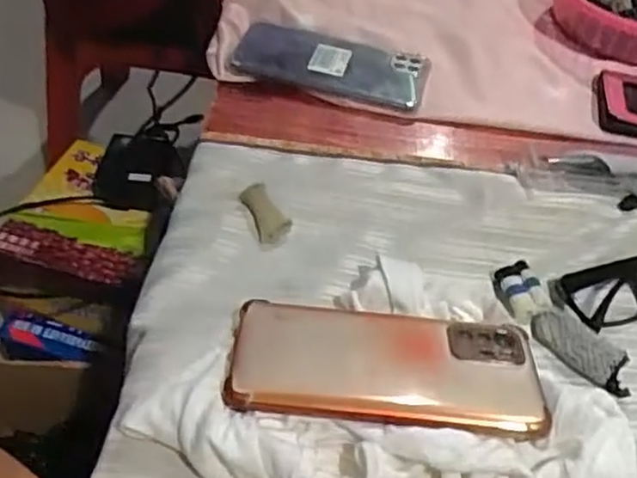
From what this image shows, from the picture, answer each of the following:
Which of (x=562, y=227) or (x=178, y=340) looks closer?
(x=178, y=340)

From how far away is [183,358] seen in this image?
36.5 centimetres

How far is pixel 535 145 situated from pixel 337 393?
0.281 meters

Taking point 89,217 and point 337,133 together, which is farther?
point 89,217

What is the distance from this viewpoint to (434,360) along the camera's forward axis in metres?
0.361

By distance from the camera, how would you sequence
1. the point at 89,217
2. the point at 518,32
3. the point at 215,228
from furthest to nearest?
1. the point at 89,217
2. the point at 518,32
3. the point at 215,228

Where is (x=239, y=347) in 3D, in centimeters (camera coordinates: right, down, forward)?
(-4.2, 5.7, 36.0)

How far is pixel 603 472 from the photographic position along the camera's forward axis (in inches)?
13.21

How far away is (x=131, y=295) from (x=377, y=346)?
1.410 ft

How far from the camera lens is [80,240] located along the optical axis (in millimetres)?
780

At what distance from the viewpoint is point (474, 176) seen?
50.2cm

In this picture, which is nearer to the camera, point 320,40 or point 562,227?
point 562,227

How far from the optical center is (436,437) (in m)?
0.327

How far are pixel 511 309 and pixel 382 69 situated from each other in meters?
0.246

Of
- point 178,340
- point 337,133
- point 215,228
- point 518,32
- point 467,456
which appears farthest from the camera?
point 518,32

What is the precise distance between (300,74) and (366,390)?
0.294 m

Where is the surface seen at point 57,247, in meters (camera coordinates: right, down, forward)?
(-0.289, 0.009, 0.756)

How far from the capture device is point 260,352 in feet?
1.174

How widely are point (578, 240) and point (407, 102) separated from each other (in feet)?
0.589

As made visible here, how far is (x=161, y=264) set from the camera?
43.9cm

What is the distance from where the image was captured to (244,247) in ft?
1.447

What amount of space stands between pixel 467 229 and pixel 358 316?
0.123 meters

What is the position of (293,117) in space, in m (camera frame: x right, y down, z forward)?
(-0.020, -0.096, 0.537)
